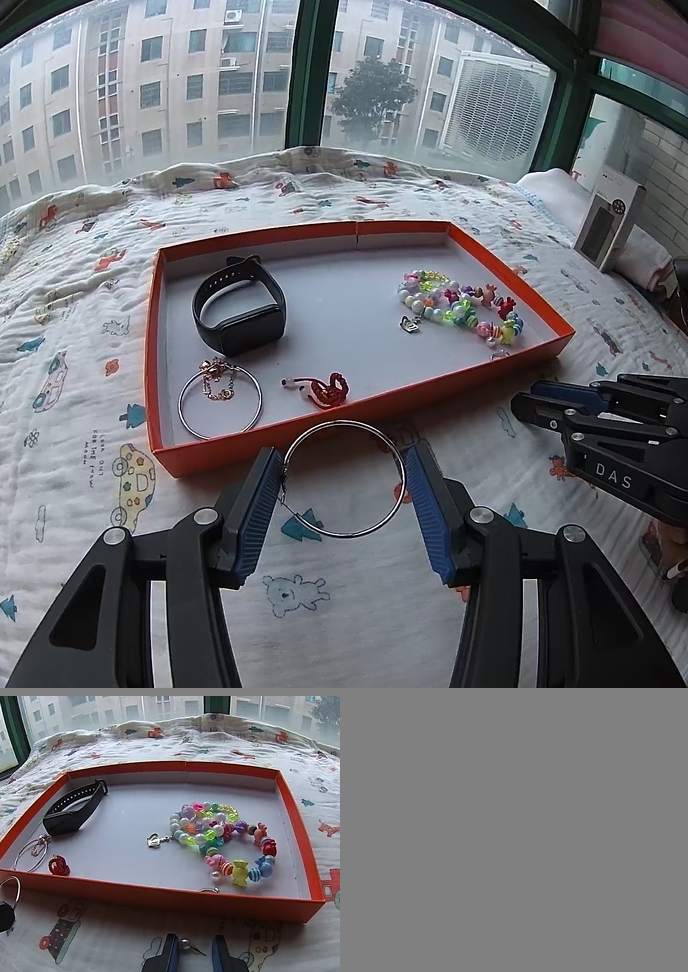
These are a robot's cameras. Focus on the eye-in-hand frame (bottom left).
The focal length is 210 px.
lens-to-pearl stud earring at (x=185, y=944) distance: 0.12 m
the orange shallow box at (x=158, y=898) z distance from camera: 0.12 m
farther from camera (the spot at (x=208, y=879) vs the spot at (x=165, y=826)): the spot at (x=165, y=826)
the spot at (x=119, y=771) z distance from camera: 0.29 m
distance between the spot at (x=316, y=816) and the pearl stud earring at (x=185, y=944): 0.21 m
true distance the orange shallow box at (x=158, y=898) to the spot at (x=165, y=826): 0.09 m
